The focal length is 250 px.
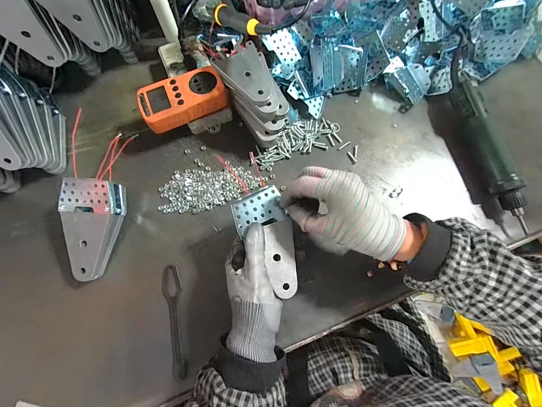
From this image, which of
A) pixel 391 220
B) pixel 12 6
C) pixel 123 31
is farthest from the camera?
pixel 123 31

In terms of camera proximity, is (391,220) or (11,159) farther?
(11,159)

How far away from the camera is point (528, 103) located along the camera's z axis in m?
0.452

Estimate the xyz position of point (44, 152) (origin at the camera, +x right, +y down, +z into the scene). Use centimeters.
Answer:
(-33.9, -7.6, 37.5)

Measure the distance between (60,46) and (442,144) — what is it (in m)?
0.620

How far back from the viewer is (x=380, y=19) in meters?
0.443

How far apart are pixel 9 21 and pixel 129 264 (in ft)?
1.139

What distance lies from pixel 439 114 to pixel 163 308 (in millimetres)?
535

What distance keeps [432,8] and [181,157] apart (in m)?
0.536

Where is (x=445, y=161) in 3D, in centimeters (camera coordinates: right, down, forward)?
(28.7, -6.9, 41.0)

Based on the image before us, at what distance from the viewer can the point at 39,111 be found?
1.233 feet

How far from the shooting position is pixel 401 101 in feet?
1.472

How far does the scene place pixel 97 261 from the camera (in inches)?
13.33

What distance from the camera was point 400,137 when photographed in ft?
1.404

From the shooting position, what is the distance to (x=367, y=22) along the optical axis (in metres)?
0.455

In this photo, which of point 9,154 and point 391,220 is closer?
point 391,220

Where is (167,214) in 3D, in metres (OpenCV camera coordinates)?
(-0.158, 0.017, 0.383)

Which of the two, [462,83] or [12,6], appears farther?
[462,83]

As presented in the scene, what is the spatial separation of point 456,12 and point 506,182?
372mm

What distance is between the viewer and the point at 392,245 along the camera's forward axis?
0.258 metres

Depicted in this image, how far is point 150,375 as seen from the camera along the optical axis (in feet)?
1.067

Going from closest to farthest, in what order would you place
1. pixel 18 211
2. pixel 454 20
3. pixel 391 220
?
pixel 391 220 < pixel 18 211 < pixel 454 20

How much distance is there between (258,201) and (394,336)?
35.4cm
